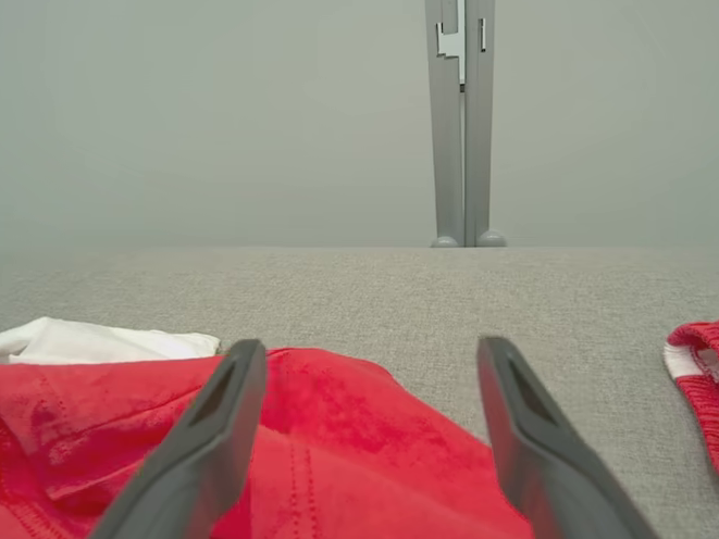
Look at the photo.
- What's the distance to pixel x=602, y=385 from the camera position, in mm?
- About 250 mm.
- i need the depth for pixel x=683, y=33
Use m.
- I'd say 0.517 m.
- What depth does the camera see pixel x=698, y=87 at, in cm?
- Roughly 53.5 cm.
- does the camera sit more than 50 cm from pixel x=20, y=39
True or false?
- true
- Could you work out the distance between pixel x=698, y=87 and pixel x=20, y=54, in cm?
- Close to 78.1 cm.
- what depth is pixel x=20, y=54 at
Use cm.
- It's about 68.6 cm away.
